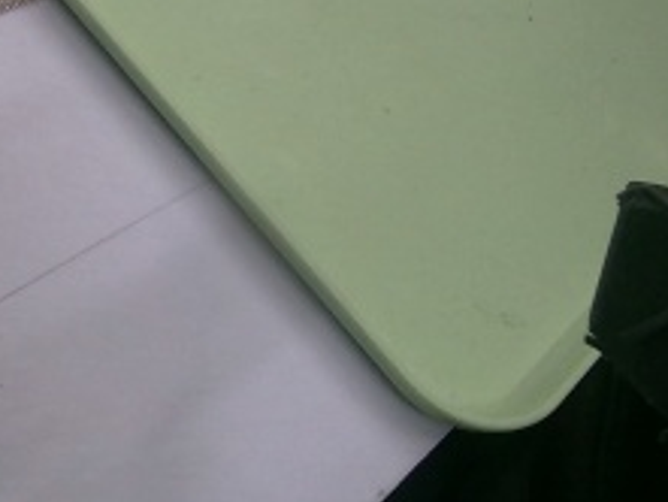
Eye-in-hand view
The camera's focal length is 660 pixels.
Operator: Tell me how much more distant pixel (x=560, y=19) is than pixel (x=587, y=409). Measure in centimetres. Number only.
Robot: 9.2
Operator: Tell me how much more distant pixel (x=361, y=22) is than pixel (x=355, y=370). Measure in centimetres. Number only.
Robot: 6.9
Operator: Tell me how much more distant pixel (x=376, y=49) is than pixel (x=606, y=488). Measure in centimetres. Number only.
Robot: 4.8
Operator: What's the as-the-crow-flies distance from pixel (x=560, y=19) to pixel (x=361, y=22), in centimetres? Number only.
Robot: 10.4
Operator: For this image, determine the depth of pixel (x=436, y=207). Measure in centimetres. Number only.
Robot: 23.6
